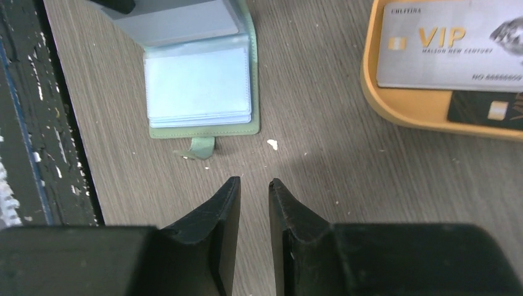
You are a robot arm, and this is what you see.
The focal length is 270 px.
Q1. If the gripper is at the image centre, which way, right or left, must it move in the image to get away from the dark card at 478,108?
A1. left

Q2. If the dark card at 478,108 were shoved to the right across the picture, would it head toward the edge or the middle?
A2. the edge

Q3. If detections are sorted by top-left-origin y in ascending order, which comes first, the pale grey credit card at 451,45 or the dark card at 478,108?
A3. the pale grey credit card

